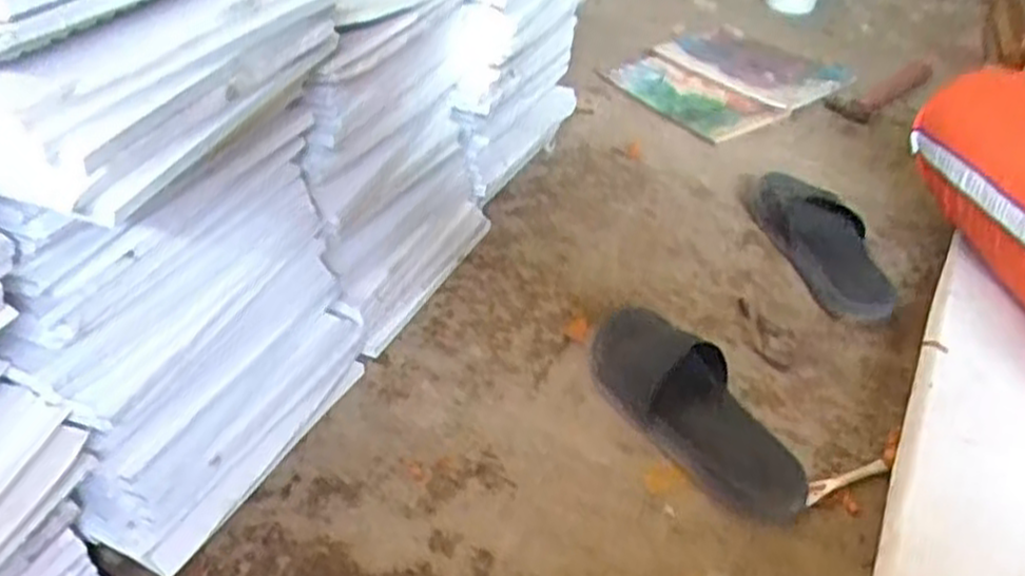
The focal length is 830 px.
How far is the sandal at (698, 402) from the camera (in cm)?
81.3
